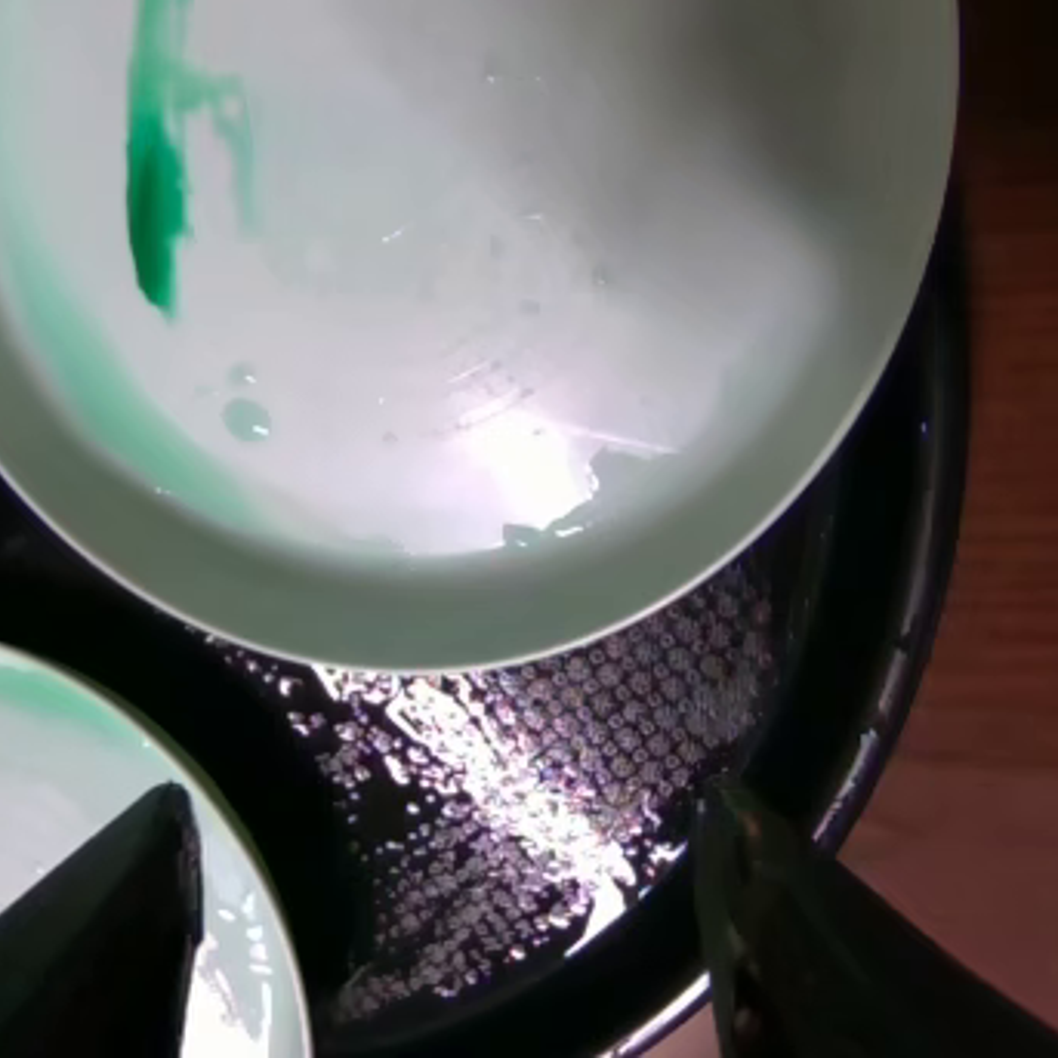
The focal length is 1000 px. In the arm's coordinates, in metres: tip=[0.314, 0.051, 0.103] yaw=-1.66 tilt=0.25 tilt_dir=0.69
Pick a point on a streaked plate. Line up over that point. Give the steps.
Streaked plate: pixel (414, 257)
Going straight down, the gripper lands at: (532, 548)
Error right in the image ≈ -0.023 m
Error up in the image ≈ 0.055 m
Image right, in the arm's axes = (cos(yaw), sin(yaw)) = (cos(-1.66), sin(-1.66)) = (-0.089, -0.996)
Image up, in the arm's axes = (-sin(yaw), cos(yaw)) = (0.996, -0.089)
Move = error right * image right + error up * image up = -0.023 * (-0.089, -0.996) + 0.055 * (0.996, -0.089) = (0.057, 0.018) m
New position = tip + move = (0.314, 0.051) + (0.057, 0.018) = (0.371, 0.069) m
Distance to move = sqrt(0.057^2 + 0.018^2) = 0.060 m
Lined up before the move (within 0.02 m)? 0.060 >= 0.02, so no
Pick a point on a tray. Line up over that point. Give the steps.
Tray: pixel (627, 781)
Going straight down, the gripper lands at: (532, 548)
Error right in the image ≈ 0.021 m
Error up in the image ≈ -0.052 m
Image right, in the arm's axes = (cos(yaw), sin(yaw)) = (cos(-1.66), sin(-1.66)) = (-0.089, -0.996)
Image up, in the arm's axes = (-sin(yaw), cos(yaw)) = (0.996, -0.089)
Move = error right * image right + error up * image up = 0.021 * (-0.089, -0.996) + (-0.052) * (0.996, -0.089) = (-0.054, -0.016) m
New position = tip + move = (0.314, 0.051) + (-0.054, -0.016) = (0.260, 0.035) m
Distance to move = sqrt((-0.054)^2 + (-0.016)^2) = 0.056 m
Lined up before the move (within 0.02 m)? 0.056 >= 0.02, so no
